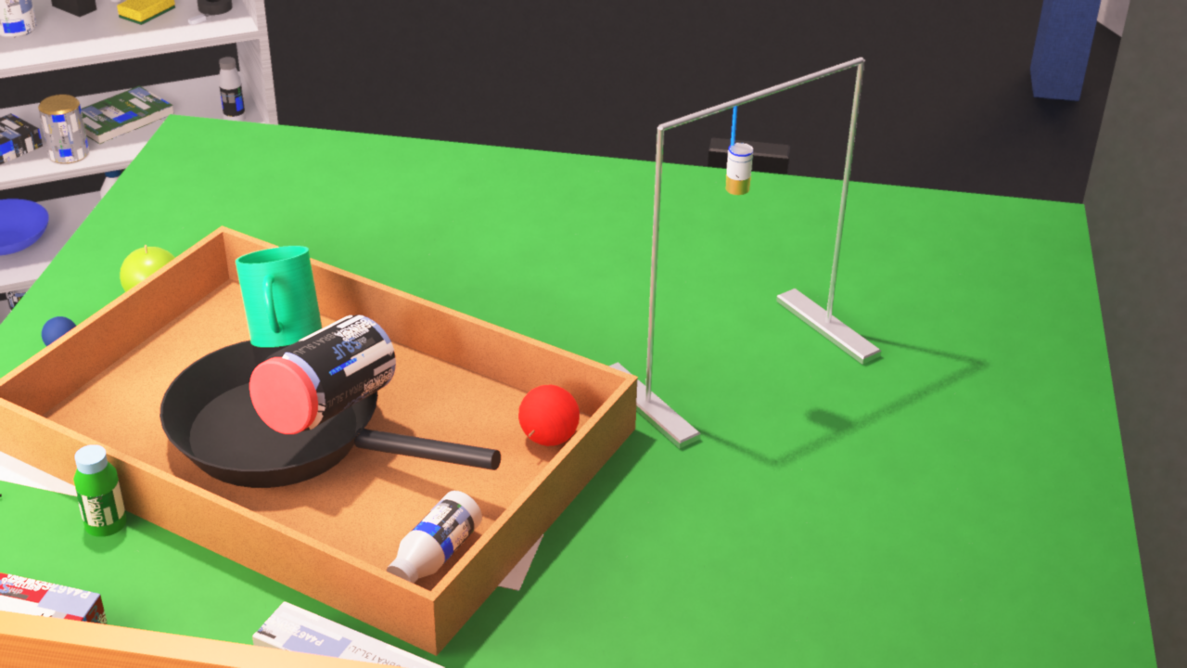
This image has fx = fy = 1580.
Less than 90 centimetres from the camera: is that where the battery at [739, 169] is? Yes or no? No.
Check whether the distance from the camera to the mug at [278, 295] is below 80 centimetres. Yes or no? No.
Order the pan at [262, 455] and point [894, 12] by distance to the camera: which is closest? The pan at [262, 455].
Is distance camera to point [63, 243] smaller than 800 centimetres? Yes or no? Yes.
